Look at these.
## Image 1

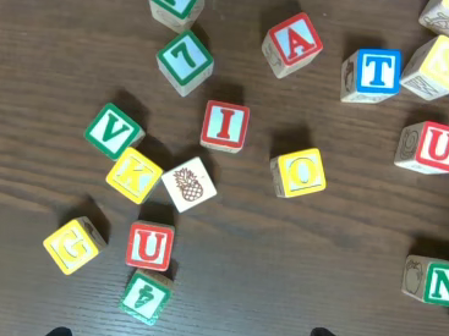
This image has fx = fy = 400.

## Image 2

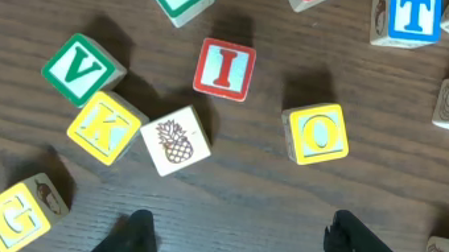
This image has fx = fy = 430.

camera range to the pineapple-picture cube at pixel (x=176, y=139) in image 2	9.2 inches
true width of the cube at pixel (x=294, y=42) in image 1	1.5 inches
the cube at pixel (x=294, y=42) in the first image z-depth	10.7 inches
